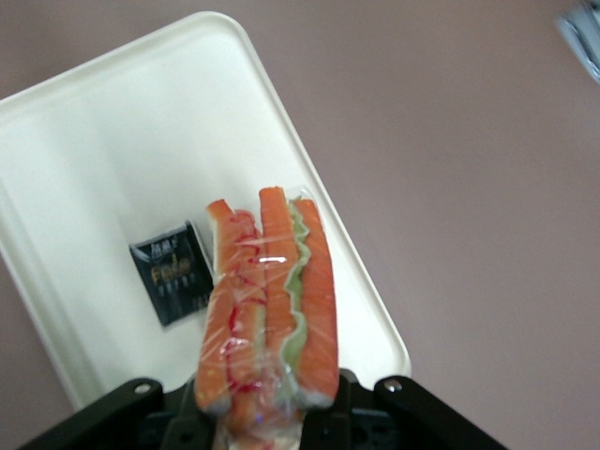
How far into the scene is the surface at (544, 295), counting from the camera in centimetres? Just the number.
33.8
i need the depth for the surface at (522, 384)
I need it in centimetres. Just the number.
33.3
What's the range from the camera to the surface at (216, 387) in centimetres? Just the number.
9.8
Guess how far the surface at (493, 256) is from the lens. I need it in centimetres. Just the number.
33.7
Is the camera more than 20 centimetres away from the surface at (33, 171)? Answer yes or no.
yes
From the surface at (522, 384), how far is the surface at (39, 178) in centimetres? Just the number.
47.5
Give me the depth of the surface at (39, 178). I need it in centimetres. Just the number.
31.3
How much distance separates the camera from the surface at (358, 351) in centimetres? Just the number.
32.1
